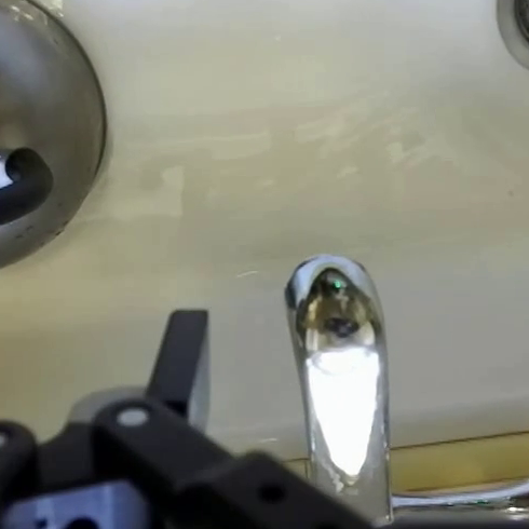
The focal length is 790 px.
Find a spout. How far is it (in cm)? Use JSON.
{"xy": [333, 295], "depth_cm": 23.2}
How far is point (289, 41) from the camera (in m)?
0.56
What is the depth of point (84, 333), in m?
0.63
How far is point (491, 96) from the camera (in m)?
0.59
